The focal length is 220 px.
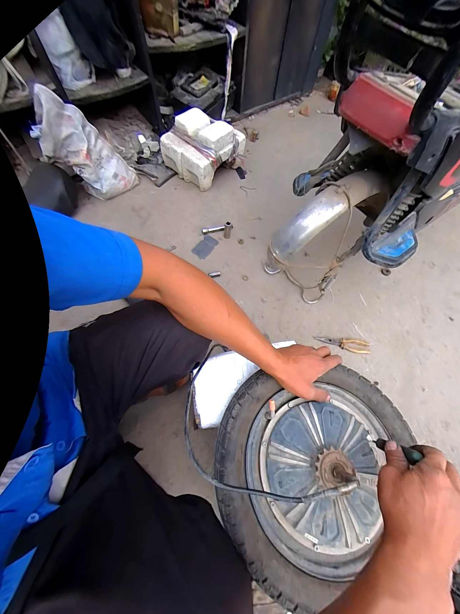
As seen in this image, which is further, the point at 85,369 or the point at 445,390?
the point at 445,390

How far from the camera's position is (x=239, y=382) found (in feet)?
1.555

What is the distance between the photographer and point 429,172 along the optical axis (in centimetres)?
39.2

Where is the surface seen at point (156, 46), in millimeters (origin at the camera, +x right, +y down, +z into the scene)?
(-429, -1528, 1273)

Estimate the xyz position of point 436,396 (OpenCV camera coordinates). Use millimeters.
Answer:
(712, 310, 747)

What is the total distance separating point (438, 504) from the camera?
0.247 m

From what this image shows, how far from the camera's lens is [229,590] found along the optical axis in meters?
0.273

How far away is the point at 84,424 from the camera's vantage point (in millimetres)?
350

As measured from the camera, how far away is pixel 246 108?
172.7 centimetres

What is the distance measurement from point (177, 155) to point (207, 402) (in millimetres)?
1135

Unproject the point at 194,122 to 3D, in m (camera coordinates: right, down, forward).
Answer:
(-0.197, -1.025, 1.201)

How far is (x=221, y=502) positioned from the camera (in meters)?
0.343

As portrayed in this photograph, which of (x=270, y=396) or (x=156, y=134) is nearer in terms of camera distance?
(x=270, y=396)

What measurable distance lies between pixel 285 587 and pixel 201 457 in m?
0.372

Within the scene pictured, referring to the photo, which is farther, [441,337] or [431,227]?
[431,227]

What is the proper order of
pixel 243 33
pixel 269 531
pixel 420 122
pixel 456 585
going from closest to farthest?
pixel 420 122
pixel 269 531
pixel 456 585
pixel 243 33

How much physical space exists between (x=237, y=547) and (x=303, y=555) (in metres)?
0.105

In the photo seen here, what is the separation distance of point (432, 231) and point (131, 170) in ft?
4.945

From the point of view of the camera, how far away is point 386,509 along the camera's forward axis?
258 mm

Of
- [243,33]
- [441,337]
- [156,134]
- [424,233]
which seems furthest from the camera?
[243,33]

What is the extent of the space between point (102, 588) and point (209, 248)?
0.930 m

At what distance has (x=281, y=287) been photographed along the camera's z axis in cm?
89.0

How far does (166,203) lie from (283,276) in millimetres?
683
